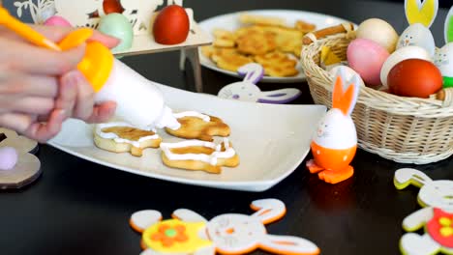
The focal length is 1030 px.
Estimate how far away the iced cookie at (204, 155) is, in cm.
105.7
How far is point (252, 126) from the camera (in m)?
1.096
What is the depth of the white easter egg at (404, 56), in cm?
109.4
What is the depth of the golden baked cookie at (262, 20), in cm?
145.3
